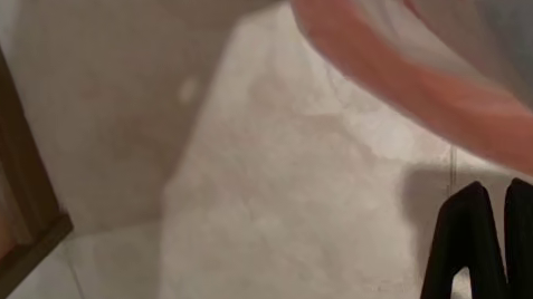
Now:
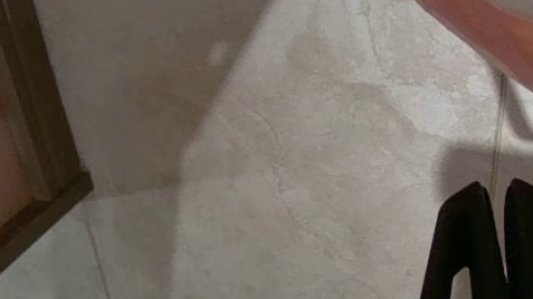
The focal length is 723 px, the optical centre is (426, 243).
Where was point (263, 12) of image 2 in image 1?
[223, 55]
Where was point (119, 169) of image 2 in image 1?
[96, 209]
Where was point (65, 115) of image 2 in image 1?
[41, 160]
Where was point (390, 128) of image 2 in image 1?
[351, 155]
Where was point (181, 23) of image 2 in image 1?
[147, 69]
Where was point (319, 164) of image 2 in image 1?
[287, 193]
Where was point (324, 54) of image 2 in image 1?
[284, 89]
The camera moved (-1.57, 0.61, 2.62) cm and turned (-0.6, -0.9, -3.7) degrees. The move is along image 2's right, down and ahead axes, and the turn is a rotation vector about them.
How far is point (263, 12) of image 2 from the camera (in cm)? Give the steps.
Match in image 1: (223, 55)
Lens distortion: small
With the camera's turn undone = (223, 55) rotated by (0.6, 0.9, 3.7) degrees = (247, 35)
Disparity in y = 35 - 12 = 23 px
Pixels from centre = 35 - 243 = -208 px
Depth = (focal length * move down - pixels from centre * move ahead) / disparity = (723 * 0.61 - (-208) * 2.62) / 23 = (441.03 - (-544.96)) / 23 = 985.99 / 23 = 42.9 cm
